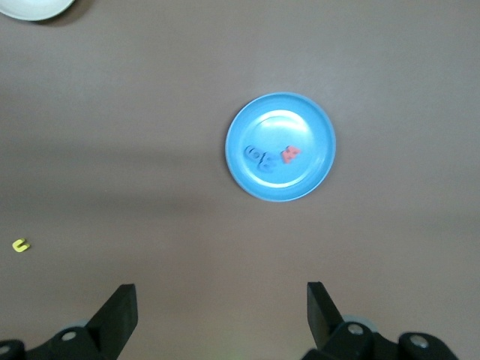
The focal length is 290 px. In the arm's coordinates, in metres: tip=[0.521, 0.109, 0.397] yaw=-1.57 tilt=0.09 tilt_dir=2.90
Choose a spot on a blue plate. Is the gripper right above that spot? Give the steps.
Blue plate: pixel (280, 138)
Spot straight below the gripper: (237, 172)
Offset right in the image ≈ 0.079 m
Offset up in the image ≈ 0.061 m
Image right, in the arm's axes = (cos(yaw), sin(yaw)) = (cos(-1.57), sin(-1.57)) = (0.001, -1.000)
Image up, in the arm's axes = (-sin(yaw), cos(yaw)) = (1.000, 0.001)
Move = offset right * image right + offset up * image up = 0.079 * (0.001, -1.000) + 0.061 * (1.000, 0.001) = (0.061, -0.079) m
Target = tip + move = (0.521, 0.109) + (0.061, -0.079) = (0.582, 0.030) m
Distance to move = sqrt(0.061^2 + (-0.079)^2) = 0.100 m
Lined up (within 0.02 m)? 0.100 >= 0.02, so no
